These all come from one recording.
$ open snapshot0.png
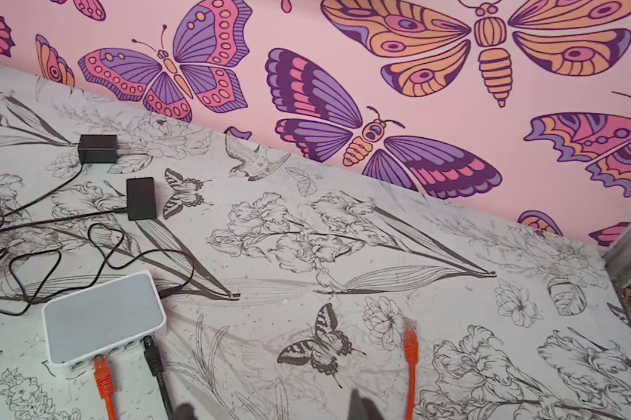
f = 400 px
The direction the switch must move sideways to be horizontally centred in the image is right.
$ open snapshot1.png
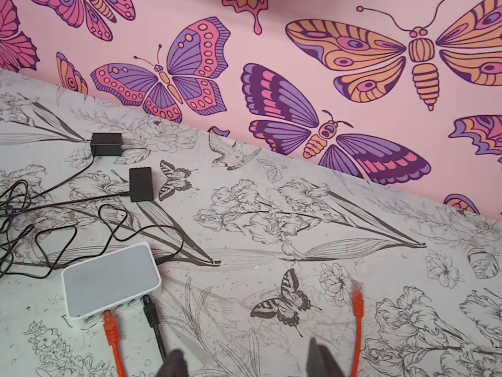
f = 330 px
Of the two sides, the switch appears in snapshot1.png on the left.
